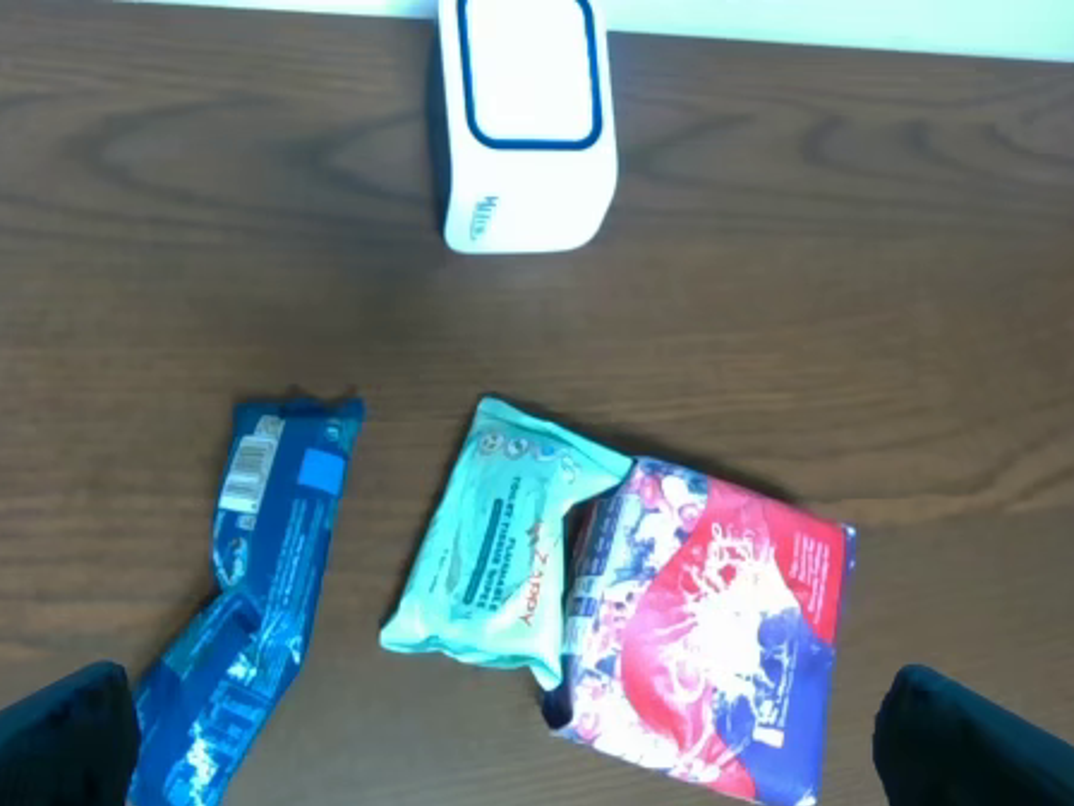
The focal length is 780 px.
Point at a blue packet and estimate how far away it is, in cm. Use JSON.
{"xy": [221, 675], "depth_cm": 30.8}
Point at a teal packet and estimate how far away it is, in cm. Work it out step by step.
Position in the image: (483, 615)
Opposite edges: (468, 663), (567, 431)
Span in the image = sqrt((567 - 468)**2 + (663 - 431)**2) = 252 px
True span ~ 11.5 cm
Distance from the camera = focal length * true span / span in the image = 780 * 11.5 / 252 = 35.6 cm
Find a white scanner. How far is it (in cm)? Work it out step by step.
Position in the image: (531, 171)
Opposite edges: (447, 127), (612, 127)
Span in the image = 612 - 447 = 165 px
True span ~ 8.6 cm
Distance from the camera = focal length * true span / span in the image = 780 * 8.6 / 165 = 40.7 cm
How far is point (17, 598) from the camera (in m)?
0.329
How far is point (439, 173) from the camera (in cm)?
41.3
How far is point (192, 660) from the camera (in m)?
0.307
